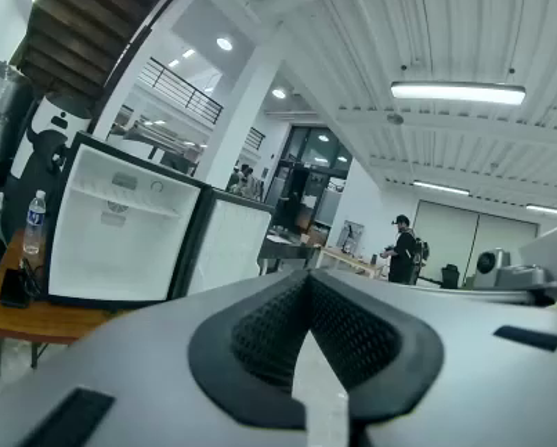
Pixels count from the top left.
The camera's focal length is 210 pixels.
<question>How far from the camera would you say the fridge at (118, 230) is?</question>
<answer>72.0 cm, roughly.</answer>
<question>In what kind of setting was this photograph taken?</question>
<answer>A large indoor workspace</answer>
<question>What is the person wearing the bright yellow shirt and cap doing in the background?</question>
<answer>The person in the cap is wearing black rather than bright yellow, and is standing with their hands held in front of them.</answer>
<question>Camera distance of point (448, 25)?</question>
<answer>That's 79.1 cm.</answer>
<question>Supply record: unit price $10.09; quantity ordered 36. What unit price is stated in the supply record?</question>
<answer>The stated unit price is $10.09.</answer>
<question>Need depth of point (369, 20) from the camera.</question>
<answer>91.6 cm or so.</answer>
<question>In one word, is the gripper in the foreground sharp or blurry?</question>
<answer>Blurry</answer>
